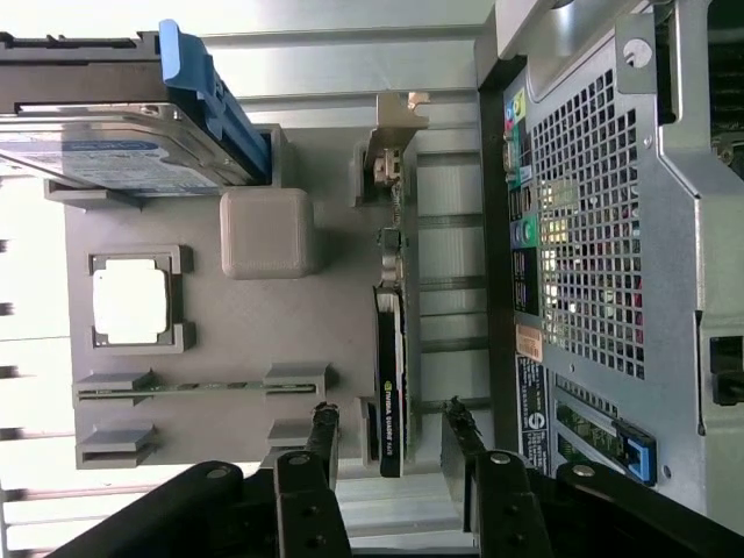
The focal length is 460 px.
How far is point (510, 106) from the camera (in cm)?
26.2
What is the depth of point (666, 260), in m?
0.139
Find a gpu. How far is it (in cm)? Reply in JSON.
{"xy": [391, 350], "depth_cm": 21.3}
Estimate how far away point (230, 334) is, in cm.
28.5
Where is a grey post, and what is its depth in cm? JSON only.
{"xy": [265, 231], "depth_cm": 14.5}
